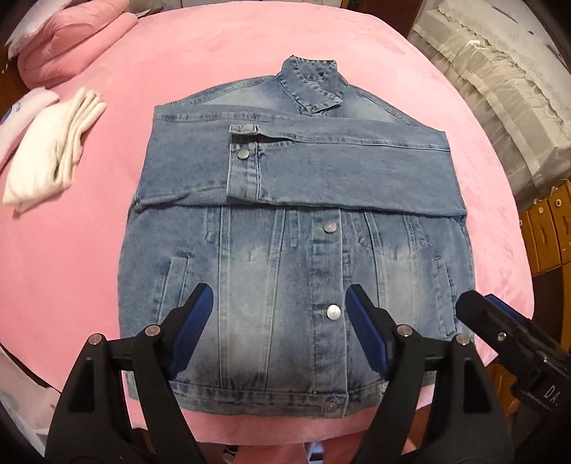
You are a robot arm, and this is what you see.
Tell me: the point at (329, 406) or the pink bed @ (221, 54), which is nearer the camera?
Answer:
the point at (329, 406)
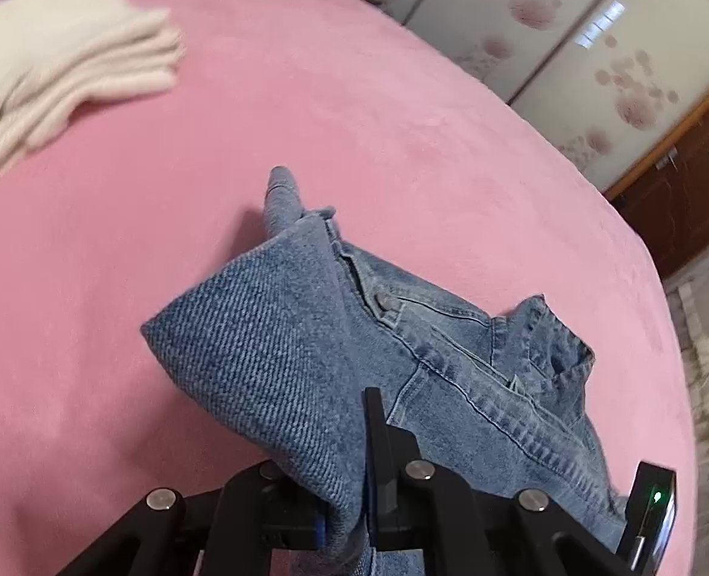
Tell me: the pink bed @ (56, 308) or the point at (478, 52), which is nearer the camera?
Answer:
the pink bed @ (56, 308)
